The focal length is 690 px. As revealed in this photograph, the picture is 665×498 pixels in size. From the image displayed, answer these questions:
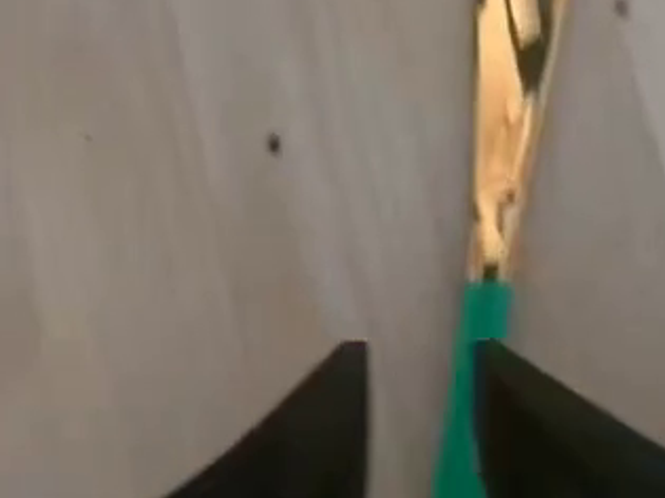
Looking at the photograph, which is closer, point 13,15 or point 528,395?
point 528,395

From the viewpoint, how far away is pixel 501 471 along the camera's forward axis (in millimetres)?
92

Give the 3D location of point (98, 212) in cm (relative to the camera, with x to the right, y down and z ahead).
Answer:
(-5.4, -0.8, 16.0)

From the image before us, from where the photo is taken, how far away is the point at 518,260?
5.49 inches

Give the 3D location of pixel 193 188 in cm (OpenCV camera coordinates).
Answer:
(-3.1, -1.3, 15.6)

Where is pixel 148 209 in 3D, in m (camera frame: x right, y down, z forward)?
(-0.042, -0.009, 0.158)

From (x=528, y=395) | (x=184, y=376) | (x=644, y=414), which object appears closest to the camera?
(x=528, y=395)

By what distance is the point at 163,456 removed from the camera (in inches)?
5.98

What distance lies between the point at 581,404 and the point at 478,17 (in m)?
0.093

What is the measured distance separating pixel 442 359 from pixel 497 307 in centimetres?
1.6

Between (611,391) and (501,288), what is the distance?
1.16 inches

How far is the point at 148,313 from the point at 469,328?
0.071 meters

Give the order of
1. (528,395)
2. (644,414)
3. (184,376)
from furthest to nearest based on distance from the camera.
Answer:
(184,376) → (644,414) → (528,395)

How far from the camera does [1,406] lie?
0.530 ft

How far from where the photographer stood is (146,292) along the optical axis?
15.6 centimetres

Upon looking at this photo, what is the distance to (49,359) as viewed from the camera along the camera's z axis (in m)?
0.160

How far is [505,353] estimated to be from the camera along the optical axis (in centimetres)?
10.1

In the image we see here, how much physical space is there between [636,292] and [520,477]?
6.6cm

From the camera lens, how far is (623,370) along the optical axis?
133 millimetres

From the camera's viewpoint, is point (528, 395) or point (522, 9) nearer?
point (528, 395)

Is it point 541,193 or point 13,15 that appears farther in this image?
point 13,15

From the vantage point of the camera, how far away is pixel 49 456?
158 mm

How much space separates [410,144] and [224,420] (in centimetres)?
7.2
